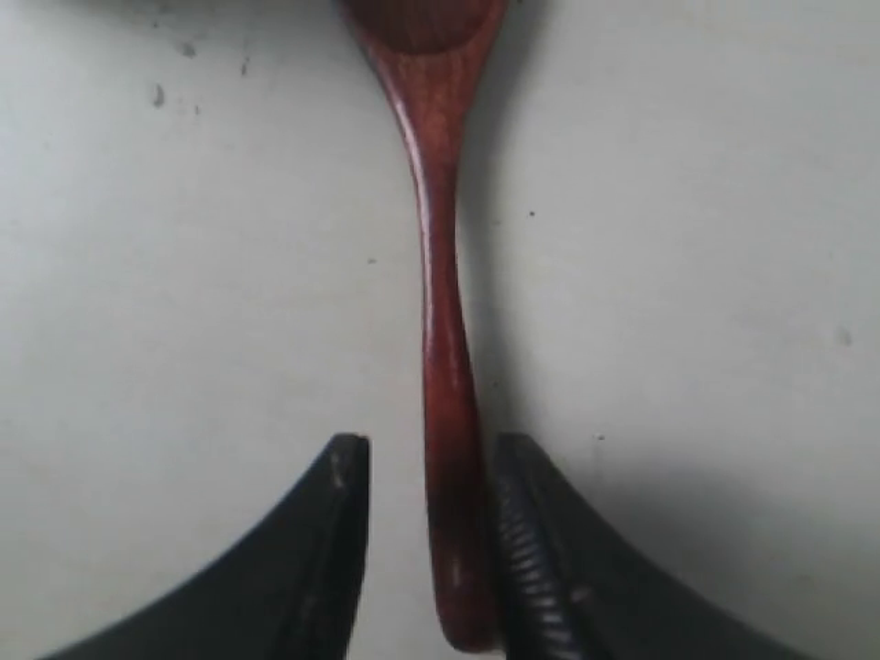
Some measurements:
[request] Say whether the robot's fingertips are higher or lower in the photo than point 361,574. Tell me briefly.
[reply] The robot's fingertips are higher in the photo.
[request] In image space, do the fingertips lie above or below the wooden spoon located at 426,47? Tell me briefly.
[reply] The fingertips appear below the wooden spoon located at 426,47 in the photo.
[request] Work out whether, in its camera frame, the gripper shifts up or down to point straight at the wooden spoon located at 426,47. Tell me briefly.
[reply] The gripper should go up.
